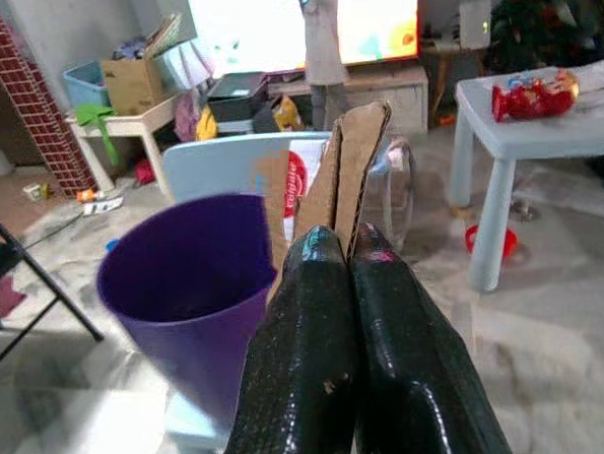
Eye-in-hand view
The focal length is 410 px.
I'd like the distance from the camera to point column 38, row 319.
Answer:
The depth is 1083mm.
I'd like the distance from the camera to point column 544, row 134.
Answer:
The depth is 896mm.
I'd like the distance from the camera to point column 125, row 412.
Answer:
The depth is 1023mm.
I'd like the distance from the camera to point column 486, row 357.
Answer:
The depth is 984mm.
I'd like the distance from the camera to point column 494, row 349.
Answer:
The depth is 995mm.
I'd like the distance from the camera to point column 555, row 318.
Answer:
The depth is 1039mm.
